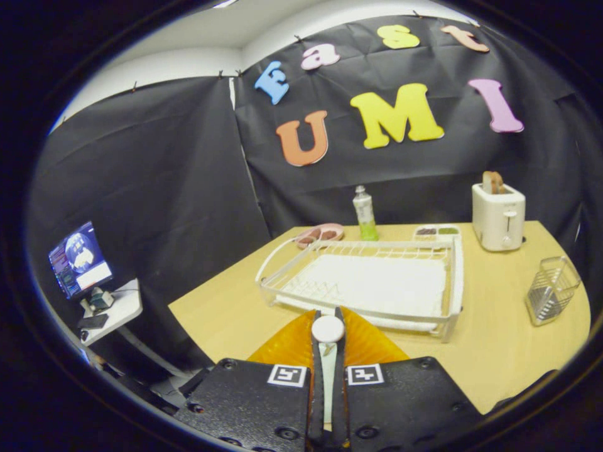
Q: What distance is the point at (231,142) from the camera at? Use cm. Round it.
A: I'd say 100 centimetres.
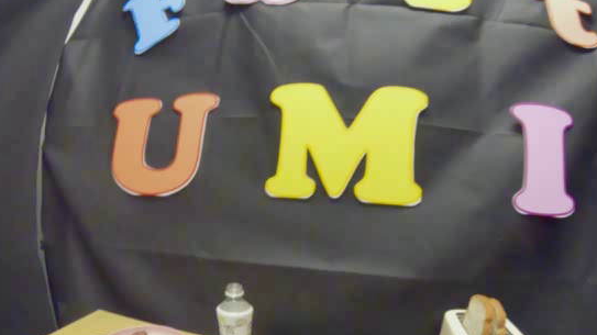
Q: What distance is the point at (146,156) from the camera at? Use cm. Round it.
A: I'd say 86 centimetres.
